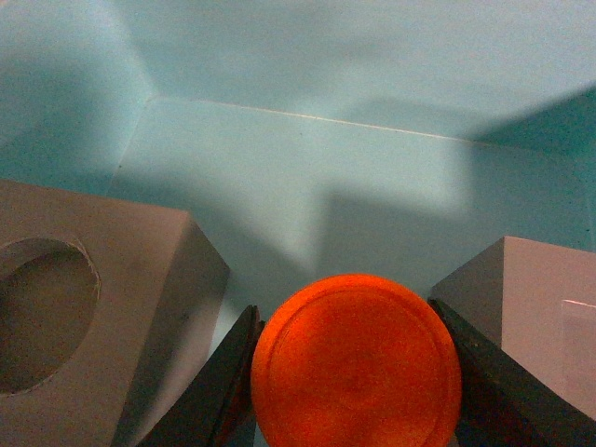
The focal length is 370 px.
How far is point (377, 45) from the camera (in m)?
0.203
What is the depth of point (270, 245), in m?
0.225
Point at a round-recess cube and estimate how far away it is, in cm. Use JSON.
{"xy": [85, 318], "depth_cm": 13.1}
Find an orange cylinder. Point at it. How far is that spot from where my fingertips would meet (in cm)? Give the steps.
Where the fingertips would meet: at (327, 311), depth ≈ 10.0 cm
Orange cylinder: at (356, 364), depth ≈ 8.0 cm
Forward = object depth - fingertip depth = 8.0 - 10.0 = -2.0 cm
Right of the fingertips ≈ 0.5 cm
Down from the fingertips ≈ 0.7 cm
Distance = √(forward² + right² + down²) = √((-2.0)² + 0.5² + 0.7²) = 2.2 cm
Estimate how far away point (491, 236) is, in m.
0.224
